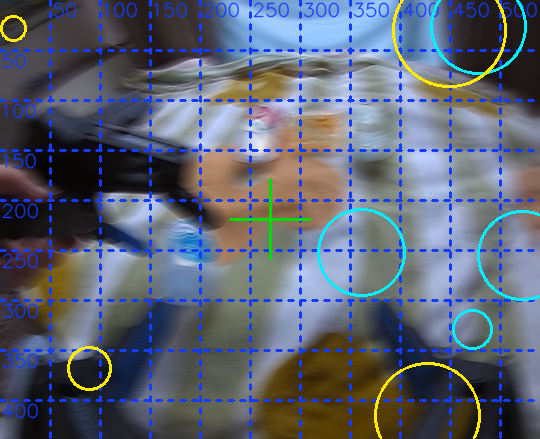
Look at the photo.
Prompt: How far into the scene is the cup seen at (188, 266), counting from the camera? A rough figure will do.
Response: Roughly 20 centimetres.

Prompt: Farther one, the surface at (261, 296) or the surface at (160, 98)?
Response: The surface at (160, 98) is the more distant one.

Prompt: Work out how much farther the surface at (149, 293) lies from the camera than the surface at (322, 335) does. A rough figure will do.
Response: 7 centimetres.

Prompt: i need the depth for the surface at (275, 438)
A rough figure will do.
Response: Its depth is about 14 centimetres.

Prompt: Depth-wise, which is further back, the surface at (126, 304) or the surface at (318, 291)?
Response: The farther one is the surface at (126, 304).

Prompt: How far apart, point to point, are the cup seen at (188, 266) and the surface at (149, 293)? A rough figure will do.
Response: Somewhere around 9 centimetres.

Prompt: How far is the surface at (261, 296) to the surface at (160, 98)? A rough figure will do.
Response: About 81 centimetres.

